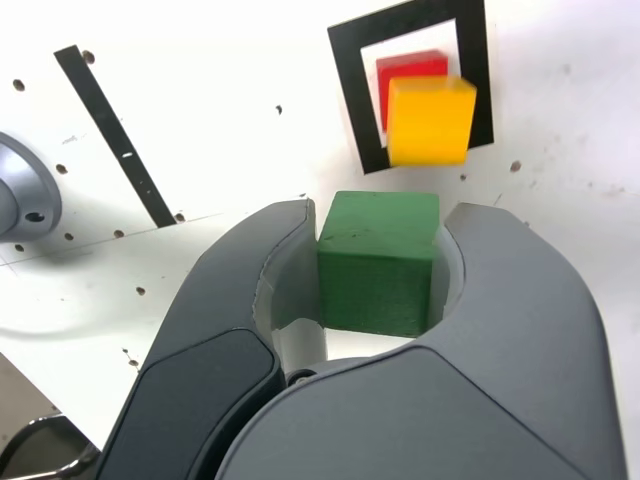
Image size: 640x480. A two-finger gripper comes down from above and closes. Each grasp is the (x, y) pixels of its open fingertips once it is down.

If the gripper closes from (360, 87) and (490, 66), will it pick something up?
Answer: Yes

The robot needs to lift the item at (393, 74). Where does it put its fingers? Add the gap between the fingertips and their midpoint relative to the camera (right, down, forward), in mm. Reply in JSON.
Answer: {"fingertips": [[367, 110], [477, 104]], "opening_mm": 63, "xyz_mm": [62, -78, 227]}

